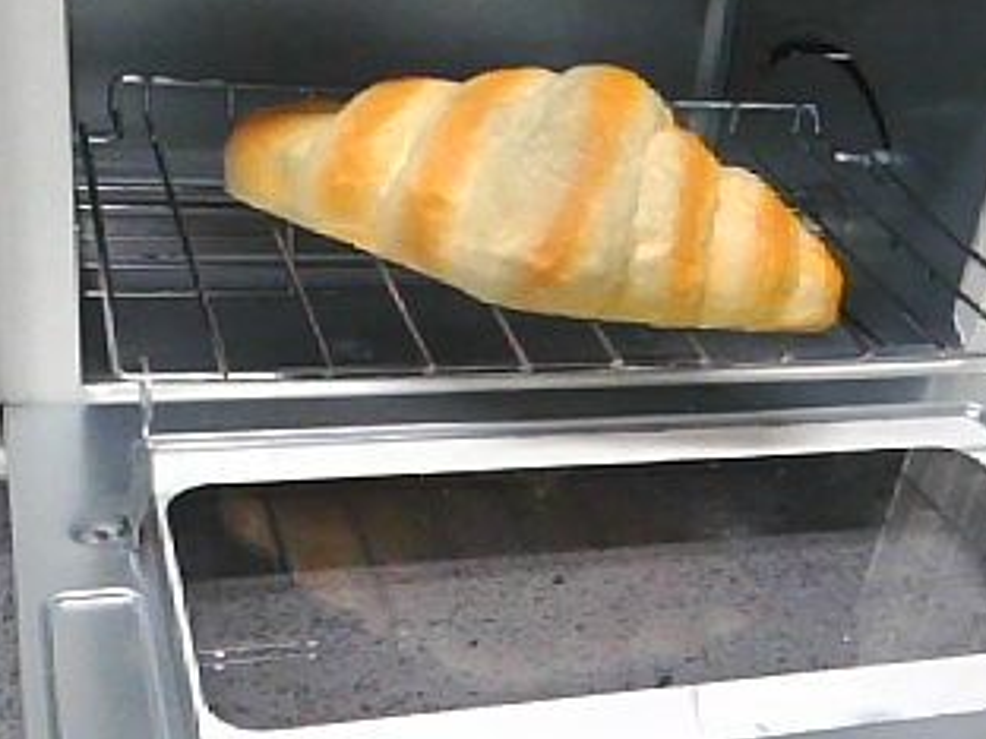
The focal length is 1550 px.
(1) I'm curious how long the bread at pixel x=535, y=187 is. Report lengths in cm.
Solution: approx. 13.8 centimeters
